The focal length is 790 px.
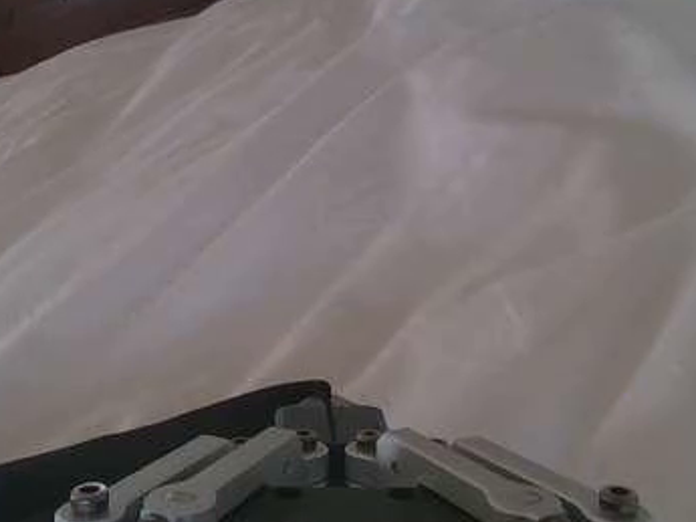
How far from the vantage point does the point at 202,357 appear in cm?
32.5

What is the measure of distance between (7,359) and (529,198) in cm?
25.0

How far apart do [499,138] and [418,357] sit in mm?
166

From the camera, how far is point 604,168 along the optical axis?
13.56 inches

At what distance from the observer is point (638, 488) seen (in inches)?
7.51

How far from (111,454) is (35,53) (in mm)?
2865

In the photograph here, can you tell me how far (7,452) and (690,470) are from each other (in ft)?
0.80

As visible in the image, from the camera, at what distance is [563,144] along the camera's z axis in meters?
0.38

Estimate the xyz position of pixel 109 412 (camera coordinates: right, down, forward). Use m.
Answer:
(-0.095, 0.060, 0.310)

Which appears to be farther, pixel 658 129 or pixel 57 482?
pixel 658 129

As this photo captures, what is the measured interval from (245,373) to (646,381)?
150 millimetres

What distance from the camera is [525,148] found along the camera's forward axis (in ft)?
1.26

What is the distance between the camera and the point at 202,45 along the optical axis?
2.968ft

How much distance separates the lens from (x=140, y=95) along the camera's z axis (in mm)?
807

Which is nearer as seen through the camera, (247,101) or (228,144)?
(228,144)

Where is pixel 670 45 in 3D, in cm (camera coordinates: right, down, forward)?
(17.5, -11.8, 43.9)

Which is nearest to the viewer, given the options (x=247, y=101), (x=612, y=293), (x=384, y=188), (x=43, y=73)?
(x=612, y=293)

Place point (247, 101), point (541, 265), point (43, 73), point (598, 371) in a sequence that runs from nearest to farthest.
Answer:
point (598, 371) < point (541, 265) < point (247, 101) < point (43, 73)

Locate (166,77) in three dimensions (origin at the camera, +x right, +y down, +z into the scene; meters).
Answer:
(-0.198, -0.200, 0.844)

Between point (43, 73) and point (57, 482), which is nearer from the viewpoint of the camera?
point (57, 482)

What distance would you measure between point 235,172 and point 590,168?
0.744ft

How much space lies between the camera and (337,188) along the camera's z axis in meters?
0.43

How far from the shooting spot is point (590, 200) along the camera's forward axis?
0.32 metres
